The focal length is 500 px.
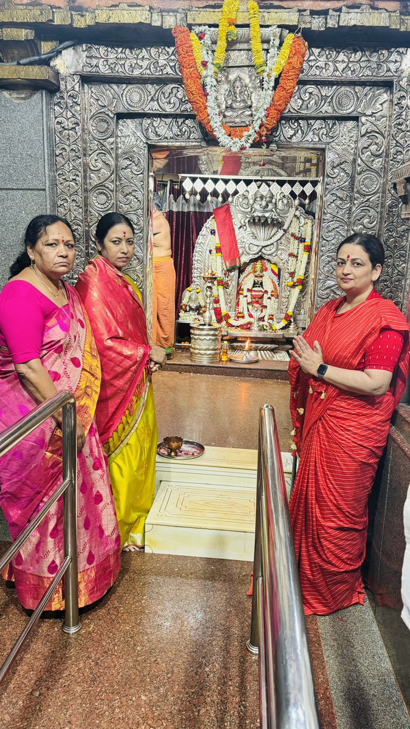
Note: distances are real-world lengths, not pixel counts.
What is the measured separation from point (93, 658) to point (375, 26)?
4.58m

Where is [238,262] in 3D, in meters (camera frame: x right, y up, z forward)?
(0.53, 1.62, 7.91)

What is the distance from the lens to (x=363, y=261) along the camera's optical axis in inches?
89.5

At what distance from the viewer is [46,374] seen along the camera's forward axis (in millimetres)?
2027

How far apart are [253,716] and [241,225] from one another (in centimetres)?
702

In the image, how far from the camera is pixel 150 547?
2750 mm

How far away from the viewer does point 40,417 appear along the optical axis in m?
1.50

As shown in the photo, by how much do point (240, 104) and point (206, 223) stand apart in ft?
11.8

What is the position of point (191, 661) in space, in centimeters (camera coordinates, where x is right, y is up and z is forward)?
(-5, -117, 197)

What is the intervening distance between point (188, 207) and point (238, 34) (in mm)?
3775

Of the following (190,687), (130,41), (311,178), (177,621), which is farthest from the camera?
(311,178)

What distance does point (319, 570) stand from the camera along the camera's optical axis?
7.78ft

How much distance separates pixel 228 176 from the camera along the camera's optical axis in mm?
7539

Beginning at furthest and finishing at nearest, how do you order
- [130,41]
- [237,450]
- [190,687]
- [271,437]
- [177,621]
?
[130,41], [237,450], [177,621], [190,687], [271,437]

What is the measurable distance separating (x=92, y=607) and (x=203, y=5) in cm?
444

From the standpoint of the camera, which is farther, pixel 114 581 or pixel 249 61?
pixel 249 61

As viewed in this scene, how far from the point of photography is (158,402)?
4918 mm

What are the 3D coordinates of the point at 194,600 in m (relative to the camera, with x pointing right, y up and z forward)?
(-0.05, -1.12, 2.35)

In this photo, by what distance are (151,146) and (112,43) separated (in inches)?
33.7

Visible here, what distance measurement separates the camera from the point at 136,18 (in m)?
3.95

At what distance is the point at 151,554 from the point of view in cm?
275

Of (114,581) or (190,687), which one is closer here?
(190,687)

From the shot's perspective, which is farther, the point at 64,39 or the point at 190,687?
the point at 64,39
